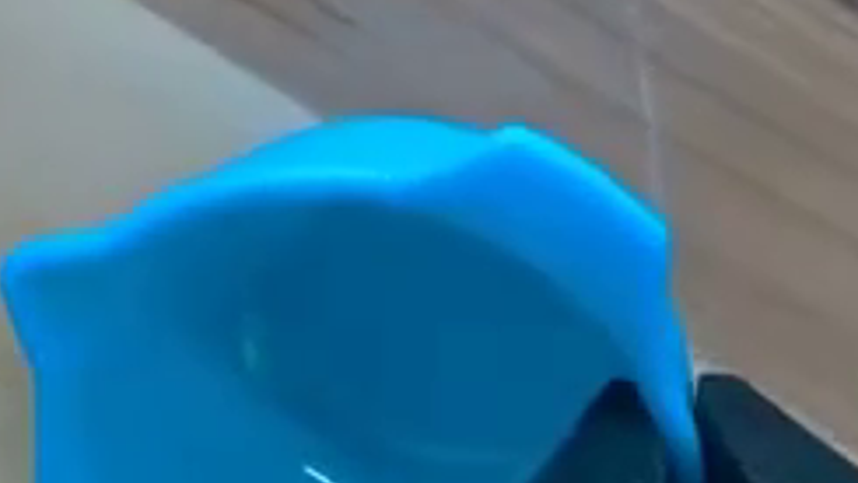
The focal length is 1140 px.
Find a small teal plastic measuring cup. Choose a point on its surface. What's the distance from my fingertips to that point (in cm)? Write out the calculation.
Where the fingertips would meet: at (685, 426), depth ≈ 10.9 cm
Small teal plastic measuring cup: at (330, 337), depth ≈ 12.2 cm
Ahead = object depth - fingertip depth = 12.2 - 10.9 = 1.3 cm
Right of the fingertips ≈ -3.7 cm
Down from the fingertips ≈ -0.7 cm
Distance = √(ahead² + right² + down²) = √(1.3² + (-3.7)² + (-0.7)²) = 4.0 cm
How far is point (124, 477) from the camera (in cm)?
11.0
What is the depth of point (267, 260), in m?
0.117
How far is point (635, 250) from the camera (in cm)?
10.2
